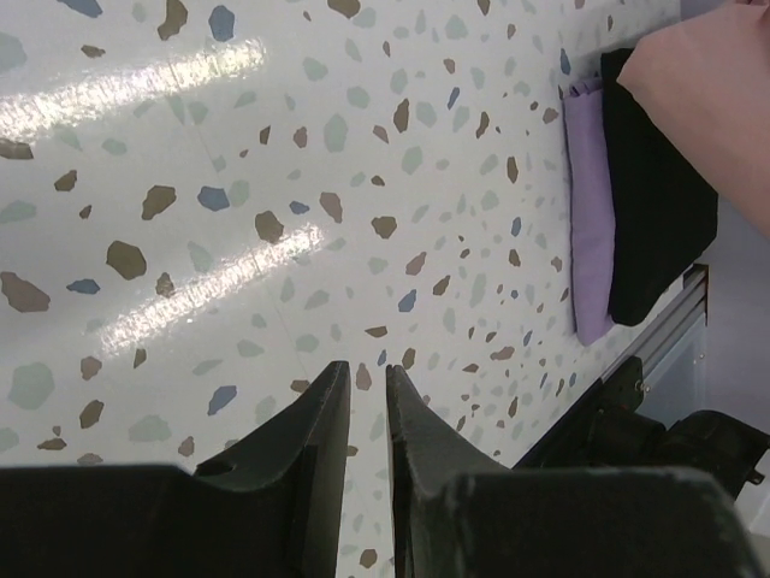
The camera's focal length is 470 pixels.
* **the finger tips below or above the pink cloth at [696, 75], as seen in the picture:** Below.
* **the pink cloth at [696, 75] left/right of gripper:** Right.
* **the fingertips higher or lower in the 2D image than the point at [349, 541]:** Higher.
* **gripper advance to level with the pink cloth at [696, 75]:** 26.0 cm.
